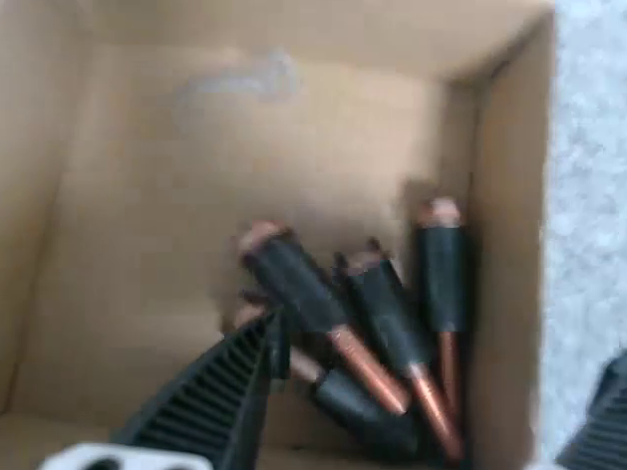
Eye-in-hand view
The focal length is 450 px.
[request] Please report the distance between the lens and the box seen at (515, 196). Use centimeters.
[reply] 14 centimeters
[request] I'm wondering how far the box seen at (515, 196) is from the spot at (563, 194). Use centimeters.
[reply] 4 centimeters
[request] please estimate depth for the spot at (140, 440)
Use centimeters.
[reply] 8 centimeters
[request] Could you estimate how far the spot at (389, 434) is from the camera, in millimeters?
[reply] 140 millimeters
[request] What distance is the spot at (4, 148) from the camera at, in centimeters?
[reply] 13 centimeters
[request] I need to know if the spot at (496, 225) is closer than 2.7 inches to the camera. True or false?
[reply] false
